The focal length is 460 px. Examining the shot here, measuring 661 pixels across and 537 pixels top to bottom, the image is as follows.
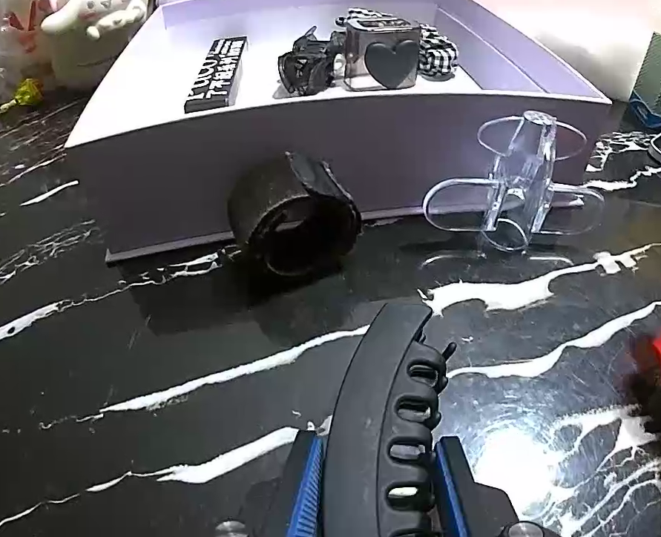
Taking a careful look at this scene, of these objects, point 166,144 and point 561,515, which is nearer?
point 561,515

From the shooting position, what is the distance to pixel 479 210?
0.642 feet

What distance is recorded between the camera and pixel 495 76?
0.258m

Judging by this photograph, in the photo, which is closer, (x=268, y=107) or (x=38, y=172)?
(x=268, y=107)

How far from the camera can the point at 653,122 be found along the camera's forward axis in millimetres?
269

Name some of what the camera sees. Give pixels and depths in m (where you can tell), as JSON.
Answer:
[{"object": "clear plastic clip", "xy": [513, 185]}, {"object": "black bar", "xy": [216, 75], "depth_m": 0.257}, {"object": "open lilac box", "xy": [346, 140], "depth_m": 0.164}, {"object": "long black hair clip", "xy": [385, 422], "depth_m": 0.112}, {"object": "black marble table", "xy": [5, 407], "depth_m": 0.136}, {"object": "checked scrunchie", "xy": [439, 51], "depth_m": 0.273}]

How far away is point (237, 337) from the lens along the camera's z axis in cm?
15.4

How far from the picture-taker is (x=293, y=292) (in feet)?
0.548

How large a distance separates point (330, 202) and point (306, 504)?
0.094 m

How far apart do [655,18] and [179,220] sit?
350mm

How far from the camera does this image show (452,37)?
30.8 cm

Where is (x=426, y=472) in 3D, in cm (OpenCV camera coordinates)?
(2.4, 5.2, 10.6)

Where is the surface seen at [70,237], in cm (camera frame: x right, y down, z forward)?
(-12.7, -1.9, 19.7)

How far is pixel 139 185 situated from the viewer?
6.32 inches

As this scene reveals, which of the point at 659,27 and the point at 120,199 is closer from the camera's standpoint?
the point at 120,199

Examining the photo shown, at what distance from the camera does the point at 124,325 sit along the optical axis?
0.524 ft

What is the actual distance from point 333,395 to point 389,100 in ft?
0.336

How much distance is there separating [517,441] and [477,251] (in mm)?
82
